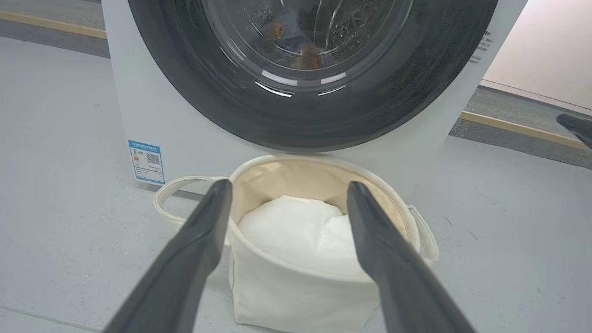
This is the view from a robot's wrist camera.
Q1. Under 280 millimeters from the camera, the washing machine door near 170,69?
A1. no

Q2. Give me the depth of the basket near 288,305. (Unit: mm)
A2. 424 millimeters

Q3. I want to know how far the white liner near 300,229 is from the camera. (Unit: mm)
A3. 562 millimeters

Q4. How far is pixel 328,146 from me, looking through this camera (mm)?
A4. 508 millimeters

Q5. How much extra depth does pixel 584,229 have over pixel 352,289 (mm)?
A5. 518 millimeters

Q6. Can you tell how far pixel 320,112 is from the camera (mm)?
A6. 486 millimeters

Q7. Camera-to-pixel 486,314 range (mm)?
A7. 620 millimeters

